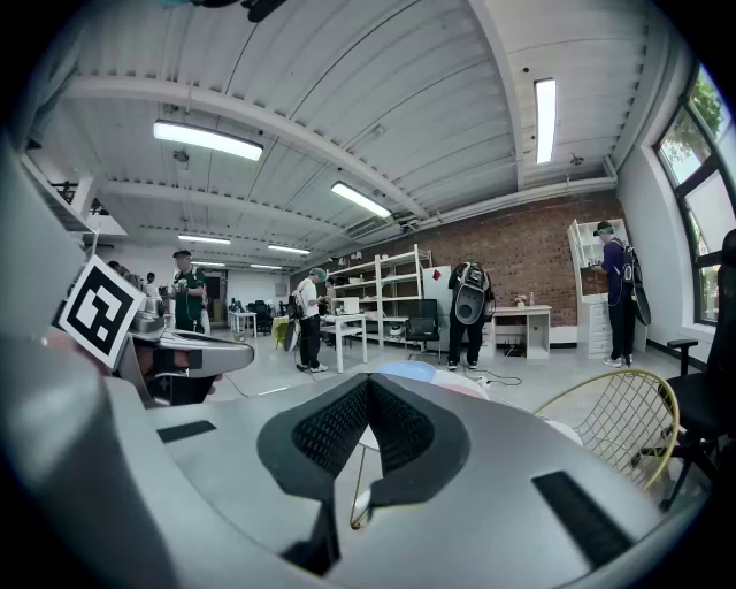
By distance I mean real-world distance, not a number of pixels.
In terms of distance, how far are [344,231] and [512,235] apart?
3.53m

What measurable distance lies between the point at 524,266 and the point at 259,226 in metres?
5.45

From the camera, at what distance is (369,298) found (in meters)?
3.80

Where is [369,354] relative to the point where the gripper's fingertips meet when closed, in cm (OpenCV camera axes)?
(-2.1, 111.8, 281.2)

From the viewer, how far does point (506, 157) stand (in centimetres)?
169.8

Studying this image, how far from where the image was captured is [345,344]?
145.73 inches

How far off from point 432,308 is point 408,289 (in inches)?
44.56

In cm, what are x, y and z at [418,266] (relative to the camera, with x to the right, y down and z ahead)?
(81.8, -37.3, 298.8)

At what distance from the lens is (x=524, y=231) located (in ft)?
7.43

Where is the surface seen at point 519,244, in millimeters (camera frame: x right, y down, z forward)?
(2450, -715, 2343)

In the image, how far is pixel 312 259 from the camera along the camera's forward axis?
20.080 feet

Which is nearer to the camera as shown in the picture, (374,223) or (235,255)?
(374,223)

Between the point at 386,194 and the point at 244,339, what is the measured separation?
489.2 centimetres

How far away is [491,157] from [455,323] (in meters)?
2.33

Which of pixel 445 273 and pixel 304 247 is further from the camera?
pixel 304 247

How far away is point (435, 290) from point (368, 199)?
178.1cm

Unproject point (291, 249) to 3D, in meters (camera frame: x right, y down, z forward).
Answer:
(-2.185, -1.056, 4.483)

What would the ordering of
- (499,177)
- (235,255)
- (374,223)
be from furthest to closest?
1. (235,255)
2. (374,223)
3. (499,177)

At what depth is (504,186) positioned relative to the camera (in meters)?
2.34

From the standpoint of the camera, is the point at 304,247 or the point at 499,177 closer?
the point at 499,177

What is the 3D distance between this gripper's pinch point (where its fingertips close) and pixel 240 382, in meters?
2.49

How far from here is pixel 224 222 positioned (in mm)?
3166

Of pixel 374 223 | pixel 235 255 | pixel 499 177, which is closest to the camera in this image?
pixel 499 177

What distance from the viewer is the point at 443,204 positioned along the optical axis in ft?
10.21

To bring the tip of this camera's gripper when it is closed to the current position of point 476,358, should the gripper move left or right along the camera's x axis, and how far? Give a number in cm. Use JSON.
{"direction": "right", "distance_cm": 135.4}

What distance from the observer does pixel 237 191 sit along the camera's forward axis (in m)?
2.26

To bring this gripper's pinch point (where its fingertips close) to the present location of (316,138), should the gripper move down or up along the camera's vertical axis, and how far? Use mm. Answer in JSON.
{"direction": "up", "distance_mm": 1691}
